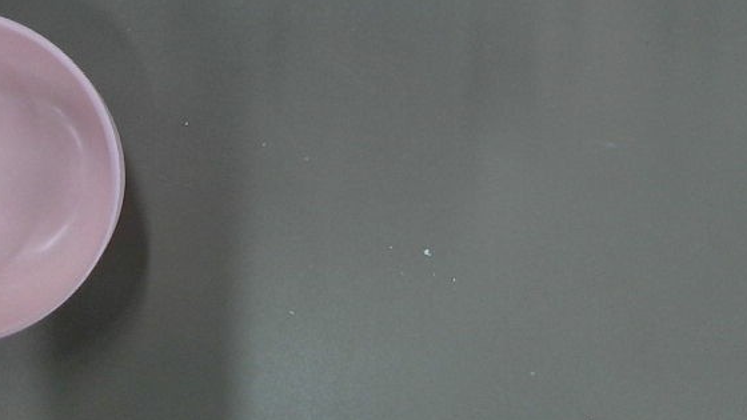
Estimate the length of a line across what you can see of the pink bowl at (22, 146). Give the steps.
True size ≈ 12.5 cm
Opposite edges: (23, 27), (23, 327)
Size in the image = 327 - 27 = 300 px
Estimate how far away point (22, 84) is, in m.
0.294
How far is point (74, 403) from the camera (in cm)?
30.5
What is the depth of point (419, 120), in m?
0.311
